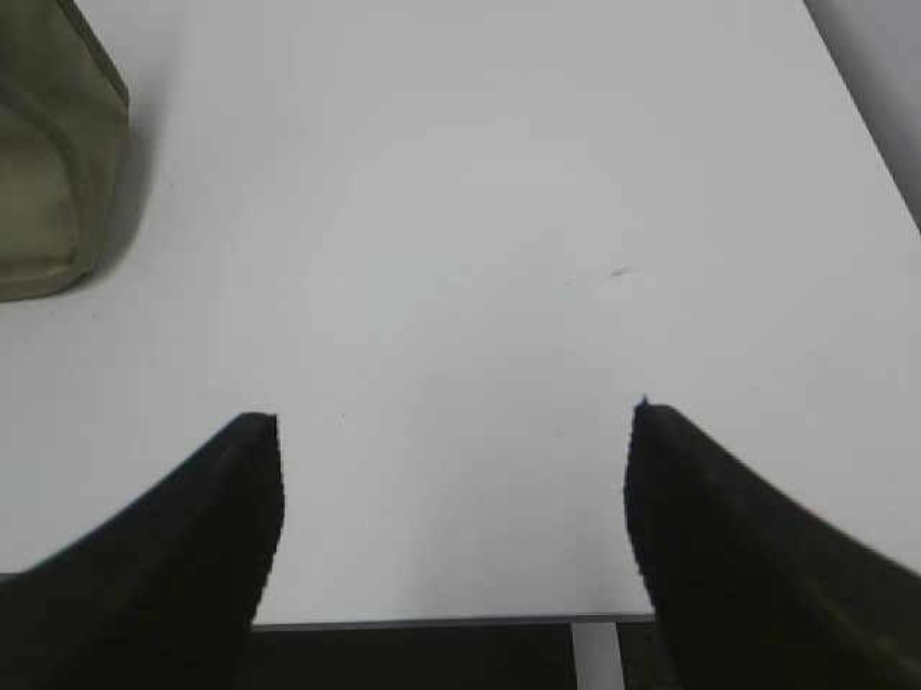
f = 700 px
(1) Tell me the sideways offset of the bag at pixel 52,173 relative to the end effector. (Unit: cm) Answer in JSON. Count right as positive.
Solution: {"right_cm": -20.5}
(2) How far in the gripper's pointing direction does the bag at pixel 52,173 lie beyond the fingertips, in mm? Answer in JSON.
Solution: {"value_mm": 275}
